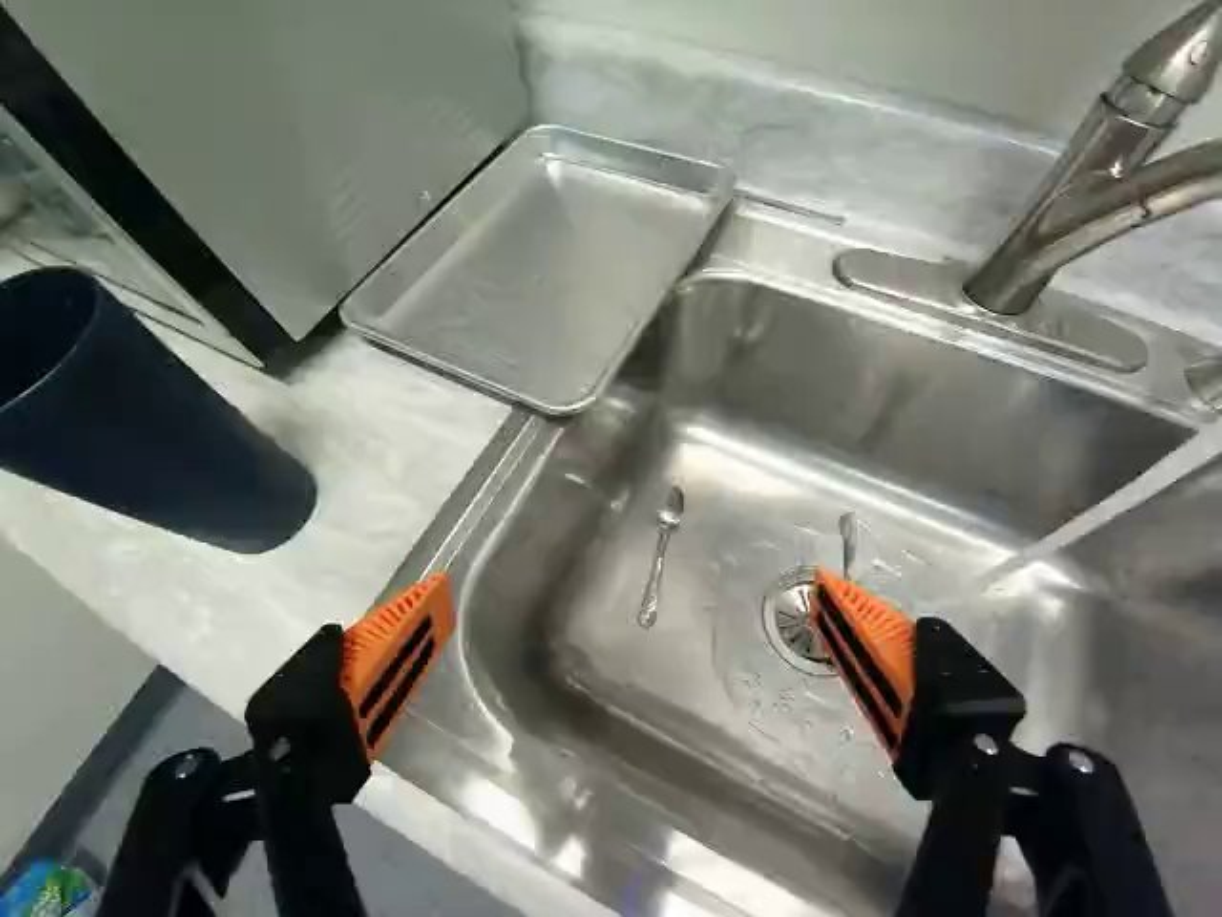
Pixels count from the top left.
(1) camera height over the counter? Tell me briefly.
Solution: It's 0.293 metres up.
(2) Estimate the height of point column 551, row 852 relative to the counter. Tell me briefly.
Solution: It's 0.000 metres up.
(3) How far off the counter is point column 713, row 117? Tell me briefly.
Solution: It's 0.049 metres up.
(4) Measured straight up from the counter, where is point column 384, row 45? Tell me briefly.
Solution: It's 0.145 metres up.
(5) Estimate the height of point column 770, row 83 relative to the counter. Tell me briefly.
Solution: Its height is 0.082 metres.
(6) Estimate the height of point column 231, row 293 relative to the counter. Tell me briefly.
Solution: Its height is 0.087 metres.
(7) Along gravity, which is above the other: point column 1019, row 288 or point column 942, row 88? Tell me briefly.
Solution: Point column 942, row 88 is higher.
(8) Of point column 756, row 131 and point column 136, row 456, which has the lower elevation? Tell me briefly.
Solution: It's point column 756, row 131.
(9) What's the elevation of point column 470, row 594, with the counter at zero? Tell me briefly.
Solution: Its height is 0.000 metres.
